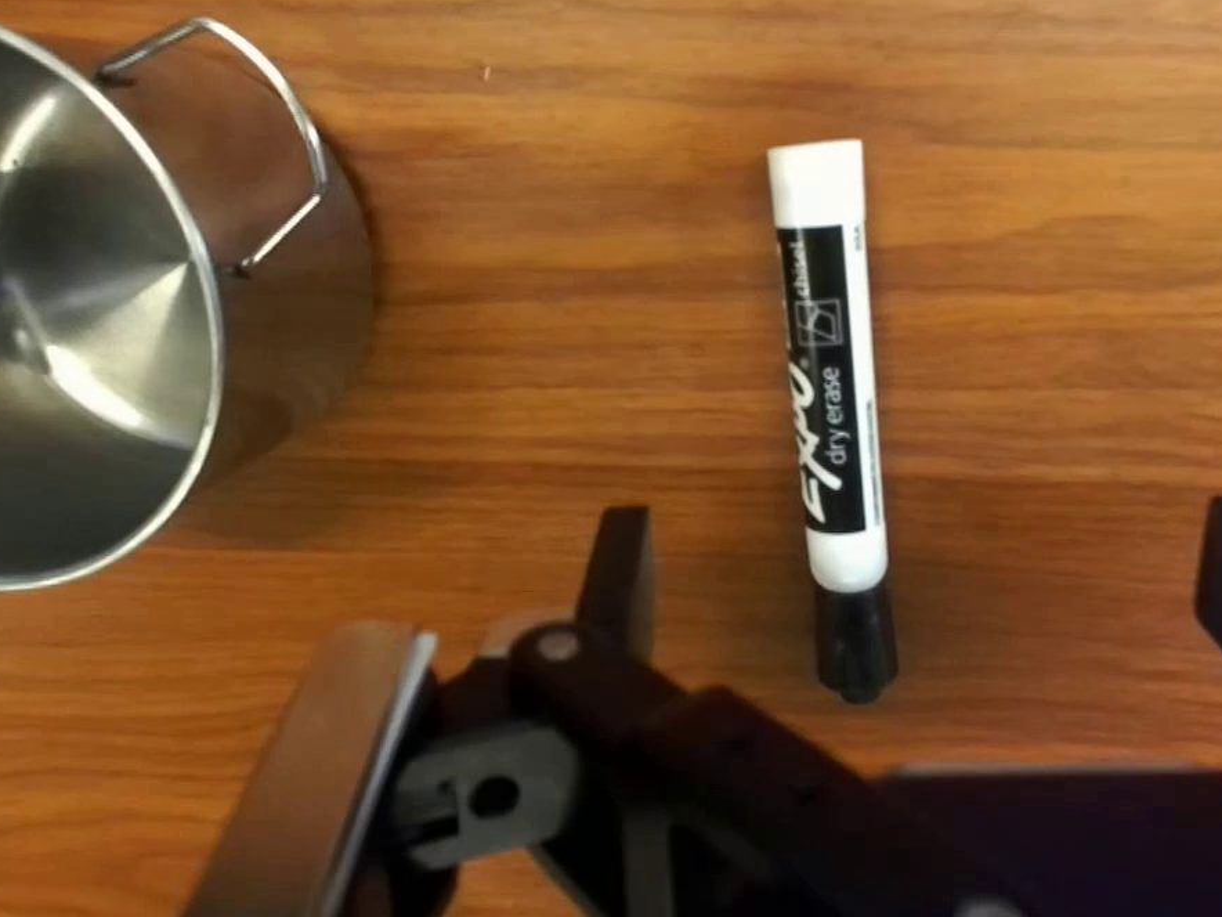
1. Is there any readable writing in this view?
Yes, some printed lettering can be read.
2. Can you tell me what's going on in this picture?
A white and black dry erase marker lies on a wood-grain surface near a shiny metal pot with a wire handle, with dark gripper parts in the foreground.
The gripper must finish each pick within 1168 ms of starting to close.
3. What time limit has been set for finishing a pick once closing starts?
The limit is 1168 ms.
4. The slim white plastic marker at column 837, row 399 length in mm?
130
